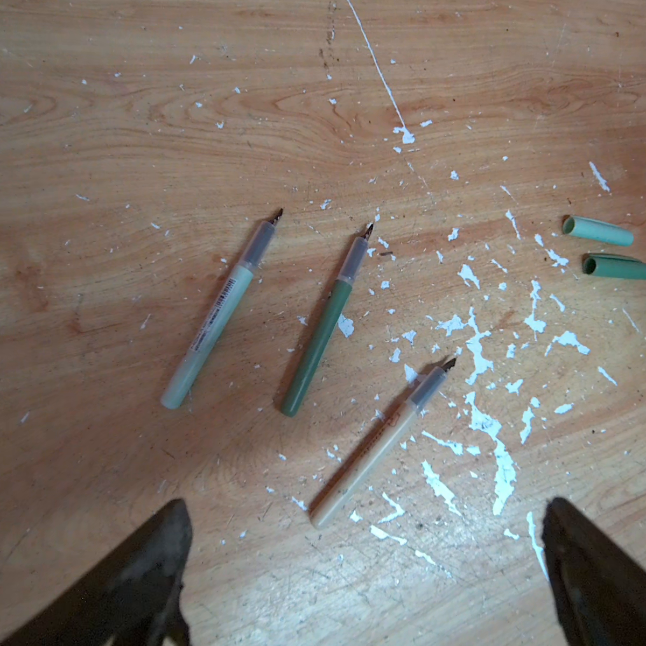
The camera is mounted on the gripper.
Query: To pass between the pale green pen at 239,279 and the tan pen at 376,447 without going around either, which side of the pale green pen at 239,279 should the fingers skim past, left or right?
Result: right
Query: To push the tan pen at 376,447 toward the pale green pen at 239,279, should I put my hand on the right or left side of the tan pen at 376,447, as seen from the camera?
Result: right
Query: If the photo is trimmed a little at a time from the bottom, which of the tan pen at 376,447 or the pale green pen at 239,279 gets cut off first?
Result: the tan pen
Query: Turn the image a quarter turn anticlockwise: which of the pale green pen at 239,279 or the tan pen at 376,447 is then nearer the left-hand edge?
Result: the pale green pen
